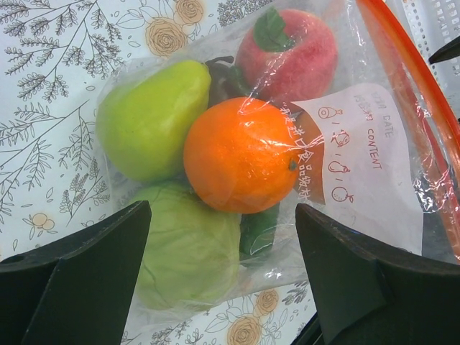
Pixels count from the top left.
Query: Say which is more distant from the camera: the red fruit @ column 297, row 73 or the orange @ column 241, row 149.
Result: My answer is the red fruit.
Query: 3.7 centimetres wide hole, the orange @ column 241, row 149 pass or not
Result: no
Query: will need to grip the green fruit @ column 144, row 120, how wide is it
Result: Maybe 7.2 centimetres.
